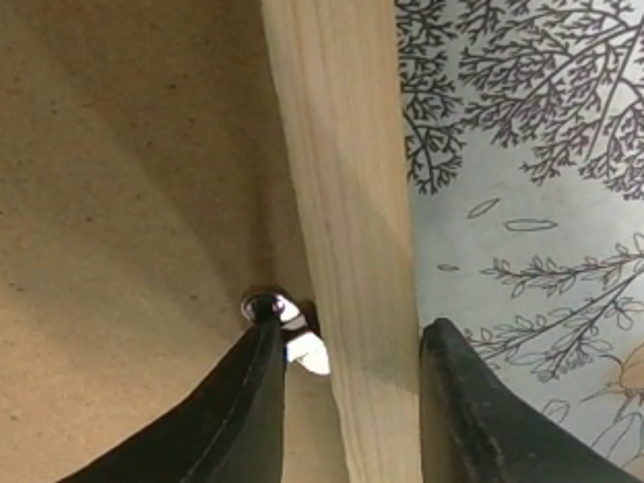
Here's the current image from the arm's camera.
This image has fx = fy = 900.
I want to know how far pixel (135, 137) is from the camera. Pixel (135, 137) is at a depth of 127 mm.
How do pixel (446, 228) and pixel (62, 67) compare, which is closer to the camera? Between pixel (446, 228) and pixel (62, 67), the lens is nearest to pixel (62, 67).
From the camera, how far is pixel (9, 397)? The range from the camera to pixel (9, 397) is 164 mm.
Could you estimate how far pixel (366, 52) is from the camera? Measured from the camera, pixel (366, 52) is 108 mm away.
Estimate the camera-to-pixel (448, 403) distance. From where the picture was taken, pixel (448, 403) is about 108 mm away.
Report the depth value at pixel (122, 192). The estimated depth of pixel (122, 192) from the camera is 134 mm.
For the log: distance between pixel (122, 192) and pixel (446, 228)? A string stretched from pixel (122, 192) to pixel (446, 228) would measure 54 mm.
